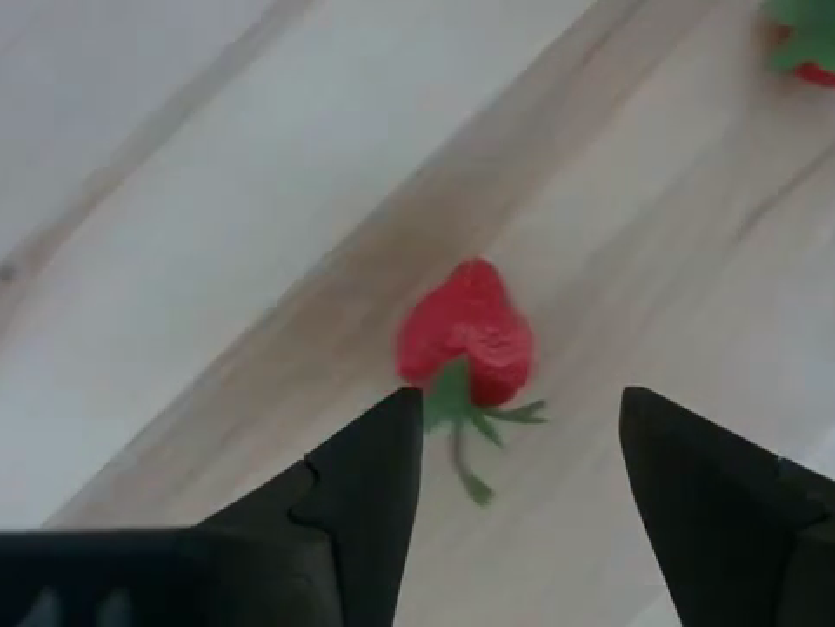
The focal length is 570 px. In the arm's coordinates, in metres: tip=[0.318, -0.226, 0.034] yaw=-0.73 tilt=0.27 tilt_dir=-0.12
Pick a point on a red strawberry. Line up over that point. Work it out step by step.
Red strawberry: at (468, 340)
Spot straight below the gripper: (505, 391)
Offset right in the picture ≈ -0.009 m
Offset up in the picture ≈ 0.013 m
Picture right, in the arm's axes = (cos(yaw), sin(yaw)) = (cos(-0.73), sin(-0.73)) = (0.745, -0.667)
Picture up, in the arm's axes = (-sin(yaw), cos(yaw)) = (0.667, 0.745)
Move = offset right × picture right + offset up × picture up = -0.009 × (0.745, -0.667) + 0.013 × (0.667, 0.745) = (0.002, 0.016) m
Target = tip + move = (0.318, -0.226) + (0.002, 0.016) = (0.320, -0.210) m
Distance to move = √(0.002² + 0.016²) = 0.016 m
Lined up before the move (within 0.02 m)? 0.016 < 0.02, so yes
